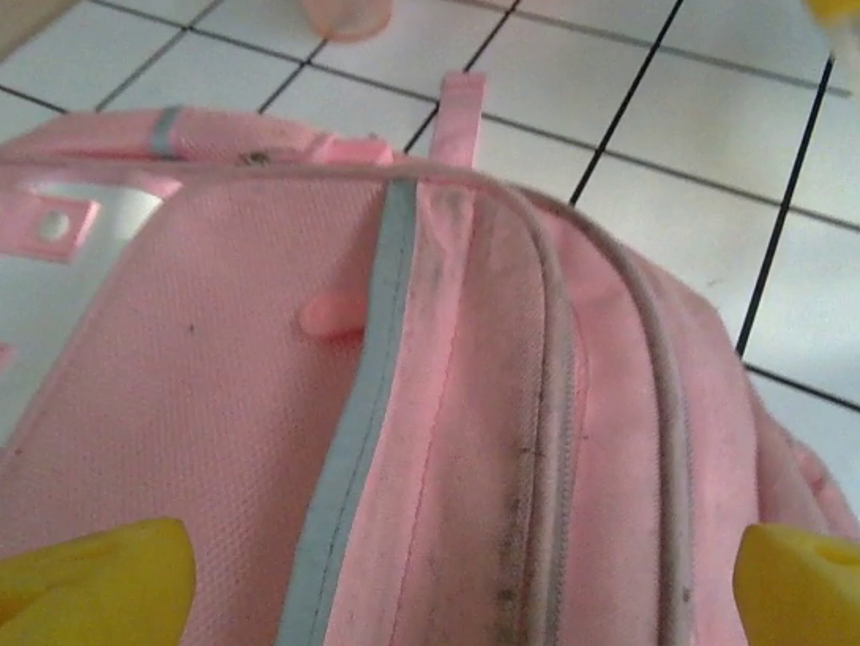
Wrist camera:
Given the pink strap @ (461, 106), is the backpack @ (464, 454) down or up from it in the picture? Return JSON.
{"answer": "down"}

Compared with the pink strap @ (461, 106), is the backpack @ (464, 454) farther from the camera or closer to it? Return JSON.
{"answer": "closer"}

